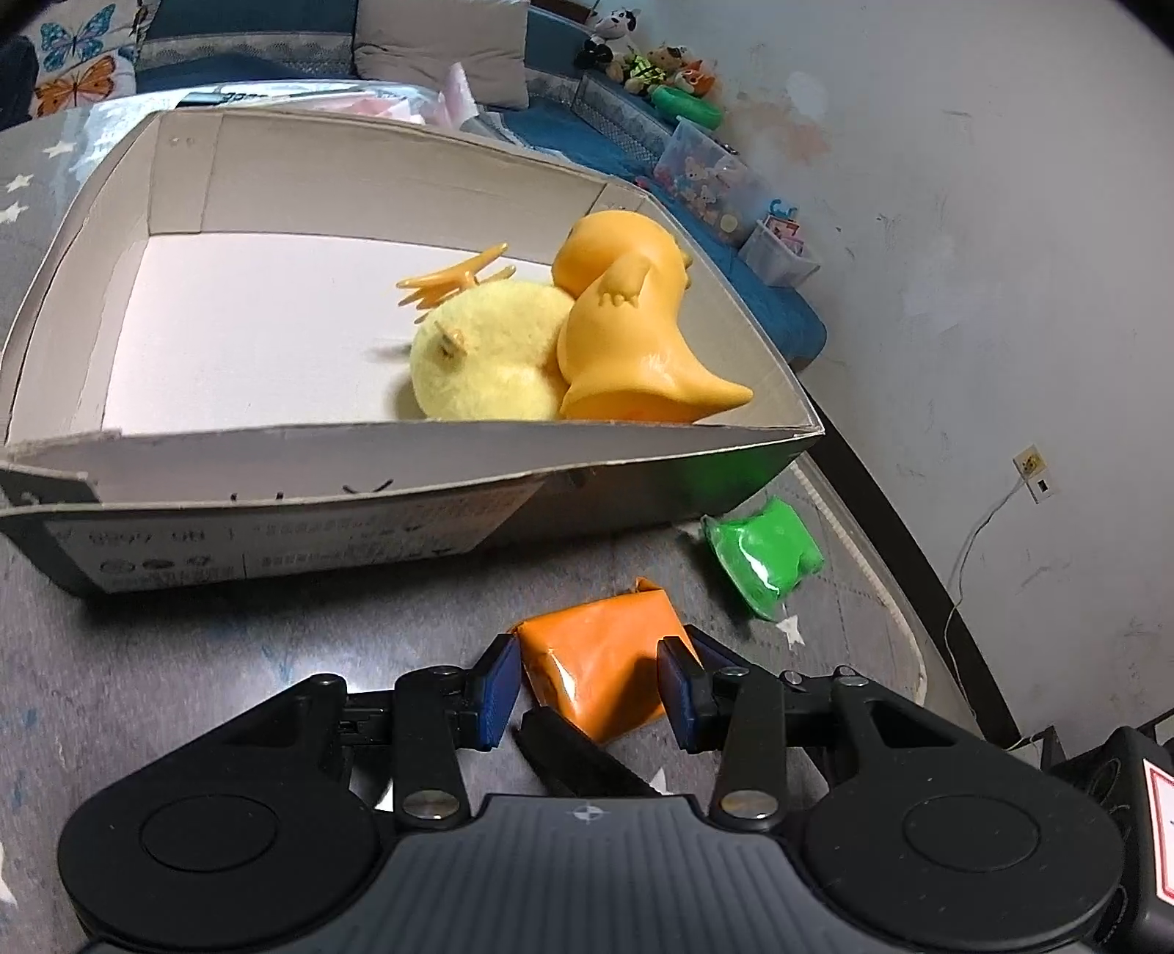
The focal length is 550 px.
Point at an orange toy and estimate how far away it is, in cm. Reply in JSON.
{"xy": [588, 657], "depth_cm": 15.1}
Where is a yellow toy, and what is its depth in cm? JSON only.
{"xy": [483, 359], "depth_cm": 16.8}
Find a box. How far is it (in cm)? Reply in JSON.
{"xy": [698, 173], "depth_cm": 144.0}
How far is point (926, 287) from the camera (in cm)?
135.8
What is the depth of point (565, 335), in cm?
16.8
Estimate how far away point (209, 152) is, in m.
0.153
